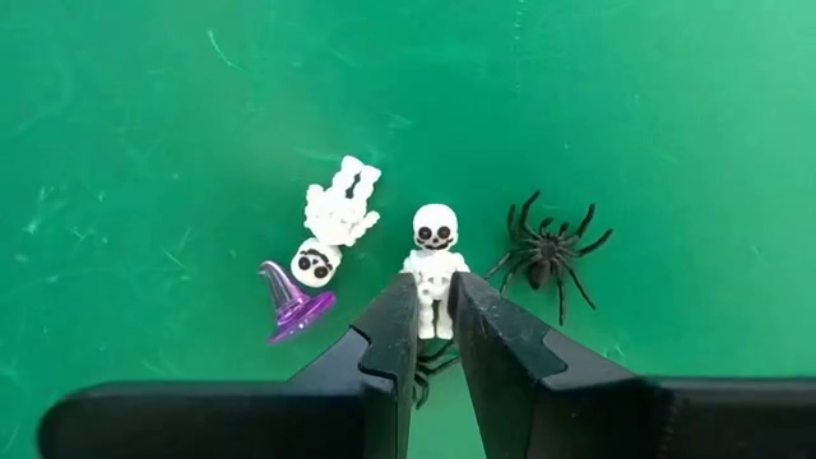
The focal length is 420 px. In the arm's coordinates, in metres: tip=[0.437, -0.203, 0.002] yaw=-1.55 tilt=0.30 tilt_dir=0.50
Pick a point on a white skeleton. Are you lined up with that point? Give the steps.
White skeleton: pixel (434, 260)
Going straight down, the gripper lands at: (443, 297)
Offset right in the picture ≈ -0.003 m
Offset up in the picture ≈ 0.011 m
Picture right, in the arm's axes = (cos(yaw), sin(yaw)) = (cos(-1.55), sin(-1.55)) = (0.021, -1.000)
Picture up, in the arm's axes = (-sin(yaw), cos(yaw)) = (1.000, 0.021)
Move = offset right × picture right + offset up × picture up = -0.003 × (0.021, -1.000) + 0.011 × (1.000, 0.021) = (0.011, 0.003) m
New position = tip + move = (0.437, -0.203) + (0.011, 0.003) = (0.448, -0.200) m
Distance to move = √(0.011² + 0.003²) = 0.011 m
Lined up (within 0.02 m)? 0.011 < 0.02, so yes
